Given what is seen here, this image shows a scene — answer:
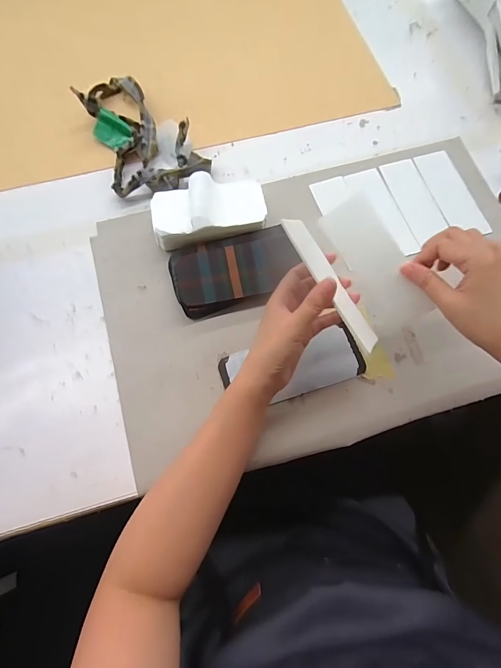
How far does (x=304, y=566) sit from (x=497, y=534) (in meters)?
0.460

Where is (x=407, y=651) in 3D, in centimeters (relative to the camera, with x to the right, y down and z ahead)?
(11.1, 22.5, 24.8)

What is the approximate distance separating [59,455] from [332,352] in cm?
32.8

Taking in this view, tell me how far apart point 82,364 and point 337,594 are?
0.369 meters

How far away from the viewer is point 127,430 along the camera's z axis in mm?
395

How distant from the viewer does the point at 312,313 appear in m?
0.323

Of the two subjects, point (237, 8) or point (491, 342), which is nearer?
point (491, 342)

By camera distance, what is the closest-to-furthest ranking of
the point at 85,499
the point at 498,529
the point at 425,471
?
the point at 85,499, the point at 498,529, the point at 425,471

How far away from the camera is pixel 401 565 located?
428mm

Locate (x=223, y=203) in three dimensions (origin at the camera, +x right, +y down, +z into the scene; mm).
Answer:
(-35, -170, 459)

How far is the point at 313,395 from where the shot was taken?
40.6 cm

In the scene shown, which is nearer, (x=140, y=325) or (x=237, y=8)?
(x=140, y=325)

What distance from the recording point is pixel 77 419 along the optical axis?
398 millimetres

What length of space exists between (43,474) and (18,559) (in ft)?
2.558

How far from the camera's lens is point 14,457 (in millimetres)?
385

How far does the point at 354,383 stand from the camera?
409 millimetres

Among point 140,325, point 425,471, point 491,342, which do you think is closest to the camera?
point 491,342

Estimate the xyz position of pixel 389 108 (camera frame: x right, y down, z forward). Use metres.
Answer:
(0.220, -0.356, 0.554)

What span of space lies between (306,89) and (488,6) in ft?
0.988

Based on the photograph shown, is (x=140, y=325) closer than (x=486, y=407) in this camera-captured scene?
Yes

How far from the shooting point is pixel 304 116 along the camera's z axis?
1.883 feet

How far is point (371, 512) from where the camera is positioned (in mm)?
476

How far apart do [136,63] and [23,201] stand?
35.9 cm
